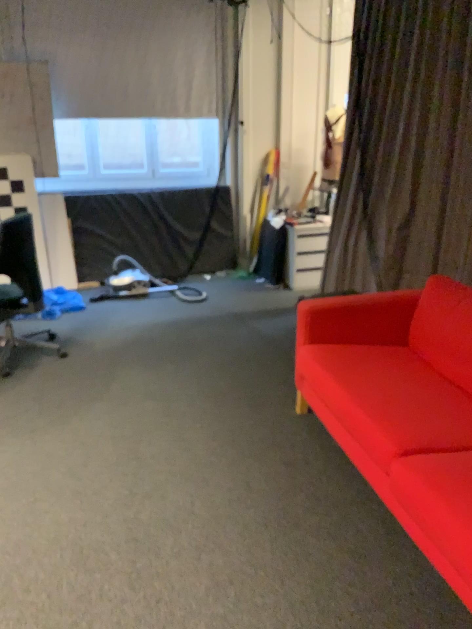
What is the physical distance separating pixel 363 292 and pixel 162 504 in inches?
85.3

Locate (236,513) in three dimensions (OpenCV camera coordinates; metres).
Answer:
(0.00, 0.83, 2.14)

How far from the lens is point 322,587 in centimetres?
180

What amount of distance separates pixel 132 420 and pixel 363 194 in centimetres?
221

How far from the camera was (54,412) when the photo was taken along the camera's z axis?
9.52ft

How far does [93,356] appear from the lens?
3.60 metres

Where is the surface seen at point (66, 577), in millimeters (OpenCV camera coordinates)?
(-587, 940, 1849)

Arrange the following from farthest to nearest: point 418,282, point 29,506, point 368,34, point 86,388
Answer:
point 368,34 > point 418,282 > point 86,388 > point 29,506

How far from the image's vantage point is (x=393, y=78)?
3.42 meters

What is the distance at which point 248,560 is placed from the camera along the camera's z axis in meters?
1.91

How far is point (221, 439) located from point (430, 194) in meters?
1.93

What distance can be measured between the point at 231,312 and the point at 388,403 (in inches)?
93.8

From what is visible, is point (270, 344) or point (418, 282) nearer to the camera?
point (418, 282)

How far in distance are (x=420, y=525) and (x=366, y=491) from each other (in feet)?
2.10

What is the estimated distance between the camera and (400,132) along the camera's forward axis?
11.1ft

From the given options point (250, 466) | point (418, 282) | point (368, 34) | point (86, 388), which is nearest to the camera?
point (250, 466)

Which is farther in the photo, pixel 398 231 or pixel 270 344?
pixel 270 344

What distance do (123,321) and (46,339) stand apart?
1.98 ft

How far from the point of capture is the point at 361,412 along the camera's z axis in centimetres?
209

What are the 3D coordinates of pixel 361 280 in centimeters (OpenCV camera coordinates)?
(91, -20, 381)

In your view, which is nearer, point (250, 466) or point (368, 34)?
point (250, 466)

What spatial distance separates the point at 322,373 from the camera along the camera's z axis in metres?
2.41

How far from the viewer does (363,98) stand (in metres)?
3.71
